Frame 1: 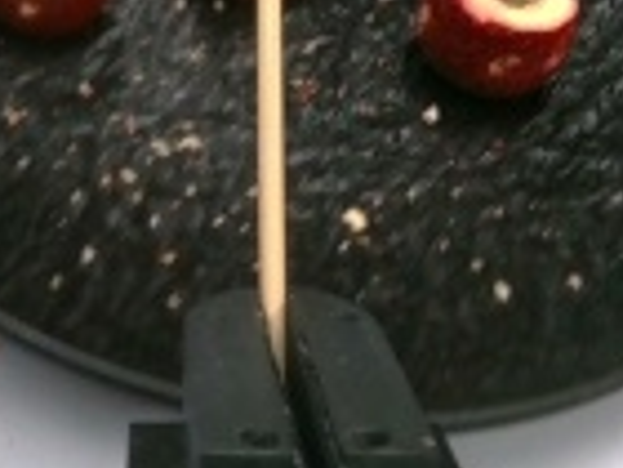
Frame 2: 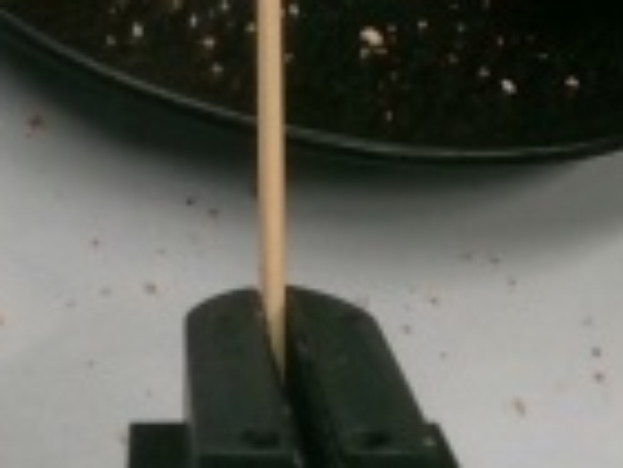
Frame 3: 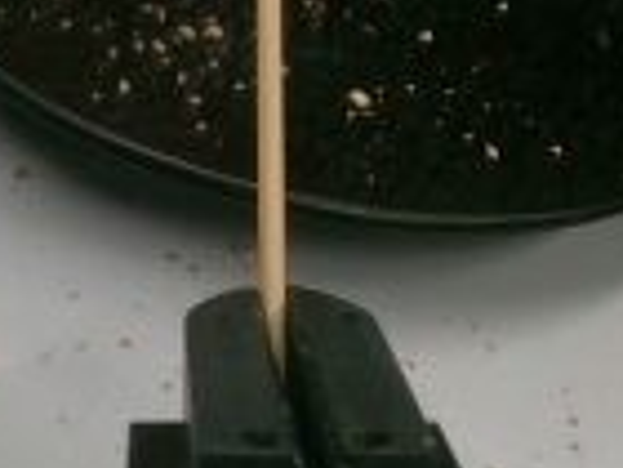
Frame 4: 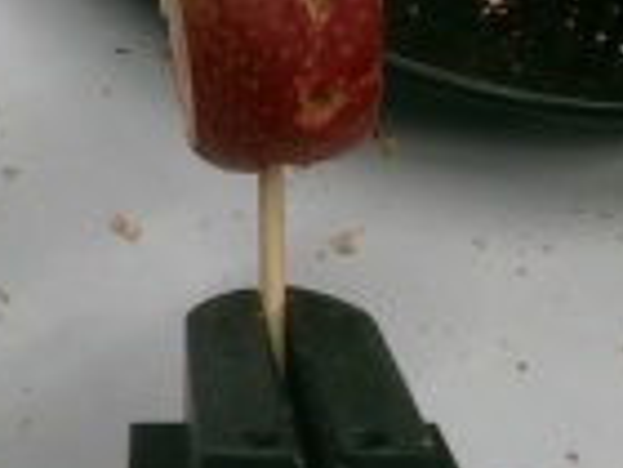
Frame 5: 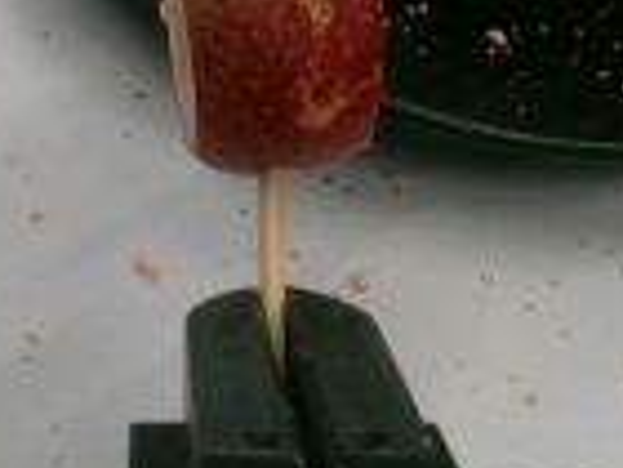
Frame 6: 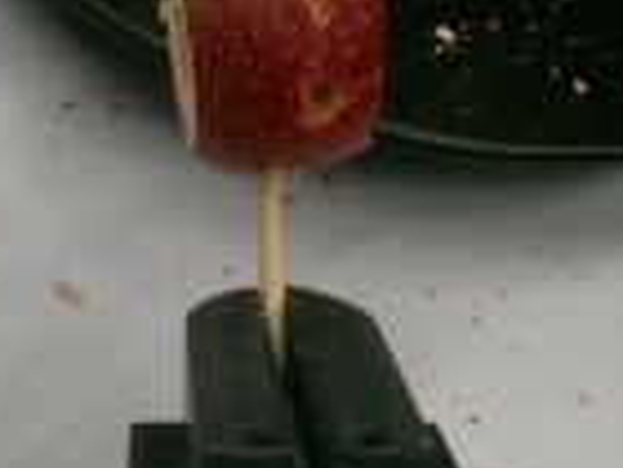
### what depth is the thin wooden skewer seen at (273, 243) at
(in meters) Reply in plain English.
The thin wooden skewer seen at (273, 243) lies at roughly 0.11 m from the camera.

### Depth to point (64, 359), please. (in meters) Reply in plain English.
The distance from the camera to point (64, 359) is 0.15 m.

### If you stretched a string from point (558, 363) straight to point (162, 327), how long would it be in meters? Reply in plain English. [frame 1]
Taking depth into account, point (558, 363) and point (162, 327) are 0.06 m apart.

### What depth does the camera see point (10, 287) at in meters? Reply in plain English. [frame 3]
The estimated depth of point (10, 287) from the camera is 0.16 m.

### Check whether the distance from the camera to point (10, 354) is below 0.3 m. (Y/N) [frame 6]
Y

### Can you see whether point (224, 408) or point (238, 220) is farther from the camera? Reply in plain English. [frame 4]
Checking point (224, 408) against point (238, 220), the farther from the camera turns out to be point (238, 220).

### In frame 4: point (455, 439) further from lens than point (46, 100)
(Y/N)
N

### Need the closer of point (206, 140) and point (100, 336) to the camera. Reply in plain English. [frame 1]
In the comparison between point (206, 140) and point (100, 336), the closer to the camera is point (100, 336).

